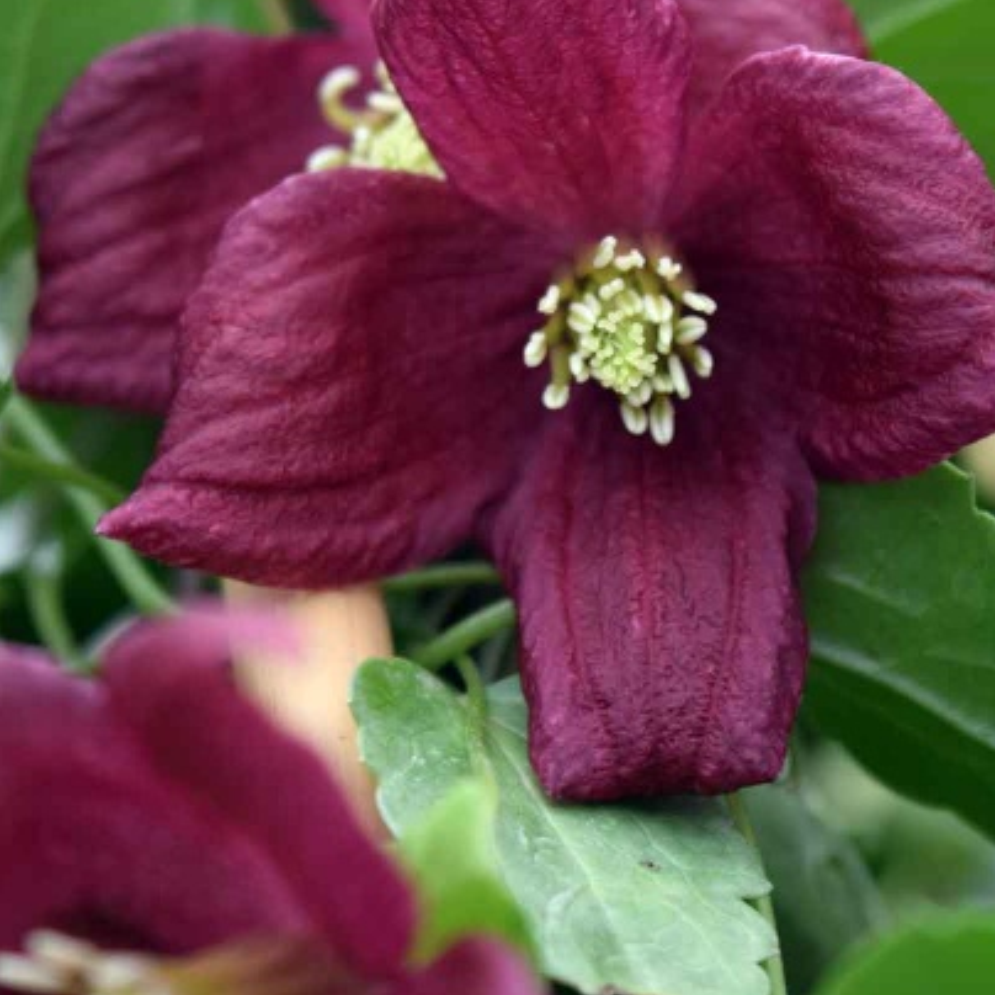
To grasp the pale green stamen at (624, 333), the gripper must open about 1.1 centimetres.
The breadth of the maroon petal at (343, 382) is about 2.4 centimetres.
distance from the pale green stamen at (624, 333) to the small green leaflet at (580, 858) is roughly 3.2 centimetres
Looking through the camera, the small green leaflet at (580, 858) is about 15.5 centimetres away.
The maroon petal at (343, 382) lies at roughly 16.7 centimetres from the camera.
